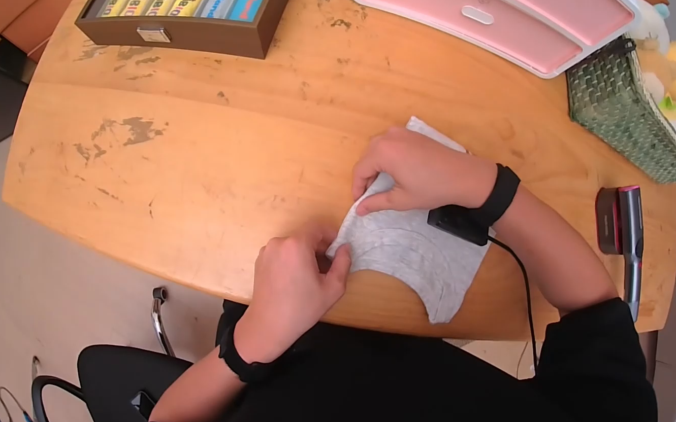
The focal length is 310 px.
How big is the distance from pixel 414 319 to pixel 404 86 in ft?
0.994

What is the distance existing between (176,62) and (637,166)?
33.15 inches

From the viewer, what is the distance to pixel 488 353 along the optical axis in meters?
1.122

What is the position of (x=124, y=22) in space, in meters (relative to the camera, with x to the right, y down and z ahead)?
(-0.287, -0.245, 0.285)

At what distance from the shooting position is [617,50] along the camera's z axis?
0.273m

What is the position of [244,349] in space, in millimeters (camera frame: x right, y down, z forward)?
(-88, 131, 265)

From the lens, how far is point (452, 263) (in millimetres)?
366

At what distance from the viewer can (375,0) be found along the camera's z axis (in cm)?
36.2

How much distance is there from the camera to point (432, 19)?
367mm

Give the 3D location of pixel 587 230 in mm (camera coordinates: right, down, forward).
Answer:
(422, 39, 404)

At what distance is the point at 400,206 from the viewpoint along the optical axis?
308mm

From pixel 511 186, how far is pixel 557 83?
0.325 metres

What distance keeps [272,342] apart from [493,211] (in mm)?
239

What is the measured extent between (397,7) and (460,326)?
1.468ft

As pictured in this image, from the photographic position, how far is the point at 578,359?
555mm

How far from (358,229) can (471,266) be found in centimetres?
15.6

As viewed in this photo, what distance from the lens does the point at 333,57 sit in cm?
37.1

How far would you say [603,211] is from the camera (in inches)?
15.34
